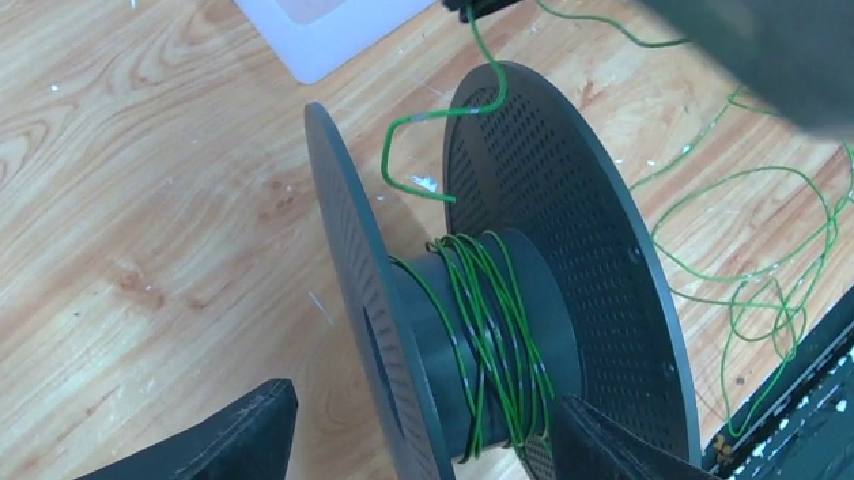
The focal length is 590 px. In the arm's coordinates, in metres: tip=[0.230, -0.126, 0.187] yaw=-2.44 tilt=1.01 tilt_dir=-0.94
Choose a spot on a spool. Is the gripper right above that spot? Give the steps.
Spool: at (535, 184)
Spot straight below the gripper: (421, 398)
Gap right in the picture ≈ 0.038 m
Gap up in the picture ≈ 0.068 m
Picture right, in the arm's axes = (cos(yaw), sin(yaw)) = (cos(-2.44), sin(-2.44)) = (-0.764, -0.645)
Picture up, in the arm's axes = (-sin(yaw), cos(yaw)) = (0.645, -0.764)
Move = gap right * picture right + gap up * picture up = 0.038 * (-0.764, -0.645) + 0.068 * (0.645, -0.764) = (0.015, -0.076) m
Target = tip + move = (0.230, -0.126) + (0.015, -0.076) = (0.245, -0.202) m
Distance to move = sqrt(0.015^2 + (-0.076)^2) = 0.077 m
Lined up (within 0.02 m)? 0.077 >= 0.02, so no
